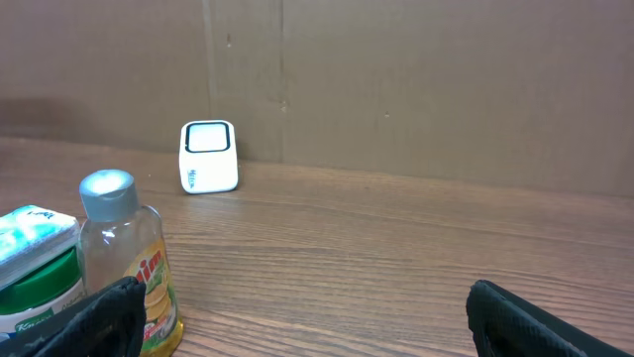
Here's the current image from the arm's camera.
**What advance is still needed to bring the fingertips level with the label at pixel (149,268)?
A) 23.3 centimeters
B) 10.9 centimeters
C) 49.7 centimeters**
B

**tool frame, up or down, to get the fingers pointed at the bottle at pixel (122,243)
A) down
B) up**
A

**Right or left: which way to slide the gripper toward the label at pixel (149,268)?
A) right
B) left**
B

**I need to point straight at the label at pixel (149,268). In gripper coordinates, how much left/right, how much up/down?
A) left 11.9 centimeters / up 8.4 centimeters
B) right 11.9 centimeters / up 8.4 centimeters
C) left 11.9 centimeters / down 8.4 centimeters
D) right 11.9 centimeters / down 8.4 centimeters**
C

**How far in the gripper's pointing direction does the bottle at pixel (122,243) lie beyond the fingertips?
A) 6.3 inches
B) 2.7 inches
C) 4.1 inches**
C

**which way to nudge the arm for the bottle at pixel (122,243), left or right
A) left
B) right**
A

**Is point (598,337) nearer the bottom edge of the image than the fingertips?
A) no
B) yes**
B

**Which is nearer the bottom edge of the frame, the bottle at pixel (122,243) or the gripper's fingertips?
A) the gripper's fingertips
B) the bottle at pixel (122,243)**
A

